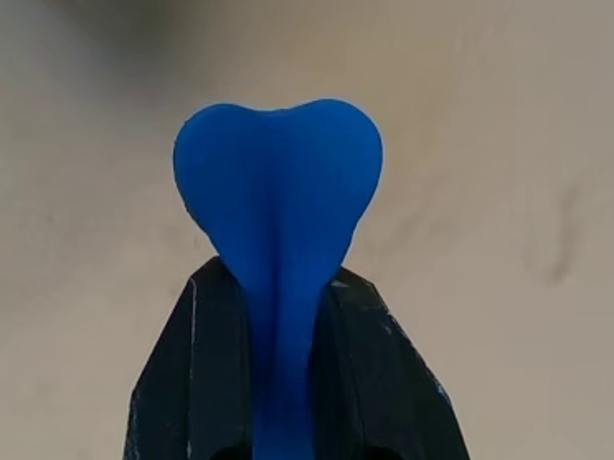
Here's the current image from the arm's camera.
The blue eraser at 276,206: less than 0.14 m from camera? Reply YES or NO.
YES

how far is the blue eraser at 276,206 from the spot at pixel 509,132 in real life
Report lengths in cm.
Around 15.6 cm

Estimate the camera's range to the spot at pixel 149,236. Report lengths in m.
Around 0.208 m

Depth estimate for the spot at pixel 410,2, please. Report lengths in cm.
Around 21.1 cm

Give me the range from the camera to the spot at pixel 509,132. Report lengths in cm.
Around 23.8 cm

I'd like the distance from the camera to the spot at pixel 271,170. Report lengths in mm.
Around 104 mm

